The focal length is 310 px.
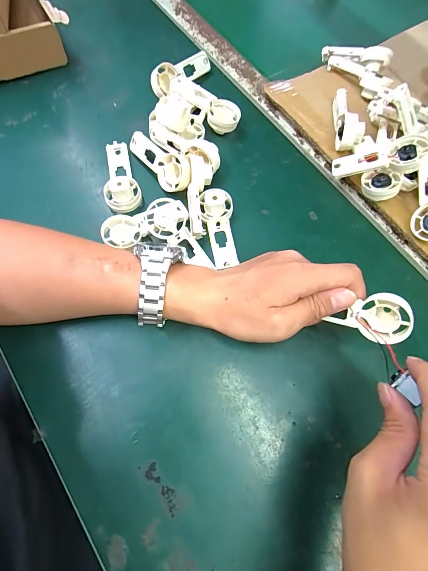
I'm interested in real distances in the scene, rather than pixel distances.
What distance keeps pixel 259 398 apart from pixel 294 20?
73.5 cm

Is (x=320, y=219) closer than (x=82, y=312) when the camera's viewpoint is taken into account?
No

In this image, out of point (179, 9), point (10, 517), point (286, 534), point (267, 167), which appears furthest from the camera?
point (179, 9)

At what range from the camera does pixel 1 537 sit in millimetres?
261

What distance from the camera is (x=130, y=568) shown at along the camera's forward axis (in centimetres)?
24.7

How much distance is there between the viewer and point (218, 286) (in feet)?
0.892

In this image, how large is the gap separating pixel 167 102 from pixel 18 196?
281 millimetres

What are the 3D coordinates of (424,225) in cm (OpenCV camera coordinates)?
(22.1, -6.3, 32.9)

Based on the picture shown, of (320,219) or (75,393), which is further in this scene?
(320,219)

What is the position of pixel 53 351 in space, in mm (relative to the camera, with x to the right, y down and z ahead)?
(-153, 63, 299)

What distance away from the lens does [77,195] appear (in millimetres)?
478

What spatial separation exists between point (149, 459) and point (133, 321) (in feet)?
0.404

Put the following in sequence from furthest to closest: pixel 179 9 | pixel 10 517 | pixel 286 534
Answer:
pixel 179 9 > pixel 10 517 > pixel 286 534

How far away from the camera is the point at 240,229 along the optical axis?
1.168ft

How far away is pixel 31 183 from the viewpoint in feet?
1.508

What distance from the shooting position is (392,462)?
0.187 meters

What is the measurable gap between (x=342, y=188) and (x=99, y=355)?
13.06 inches

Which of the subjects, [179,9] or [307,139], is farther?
[179,9]

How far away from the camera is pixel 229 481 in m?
0.269

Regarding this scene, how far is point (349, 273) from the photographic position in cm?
24.7

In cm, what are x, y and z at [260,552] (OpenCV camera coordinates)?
(3.7, 21.2, 25.0)

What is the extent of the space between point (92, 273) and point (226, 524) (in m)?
0.236

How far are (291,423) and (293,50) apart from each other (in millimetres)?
723
